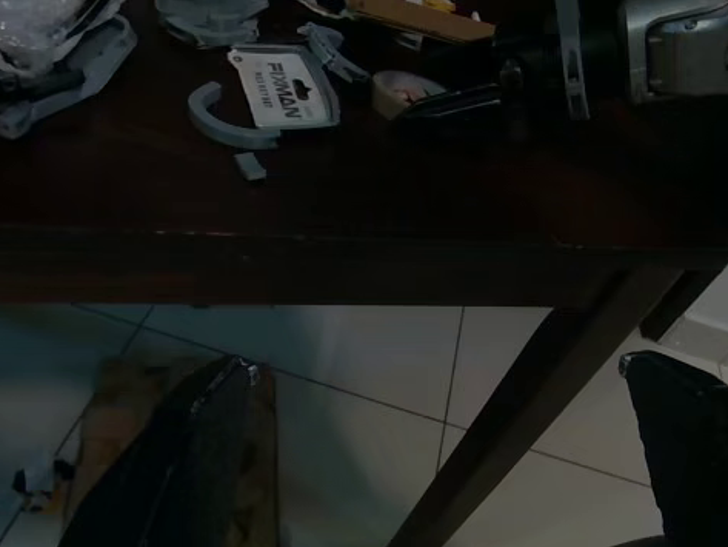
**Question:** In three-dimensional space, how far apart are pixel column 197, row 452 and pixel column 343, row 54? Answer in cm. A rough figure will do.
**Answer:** 40 cm

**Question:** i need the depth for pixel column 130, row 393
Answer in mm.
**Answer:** 1033 mm

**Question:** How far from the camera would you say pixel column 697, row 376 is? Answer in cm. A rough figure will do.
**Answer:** 9 cm

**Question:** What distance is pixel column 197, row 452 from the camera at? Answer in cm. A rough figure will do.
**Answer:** 8 cm

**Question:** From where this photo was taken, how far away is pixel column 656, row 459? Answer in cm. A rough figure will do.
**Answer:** 10 cm

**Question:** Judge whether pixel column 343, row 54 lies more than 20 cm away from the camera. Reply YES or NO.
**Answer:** YES

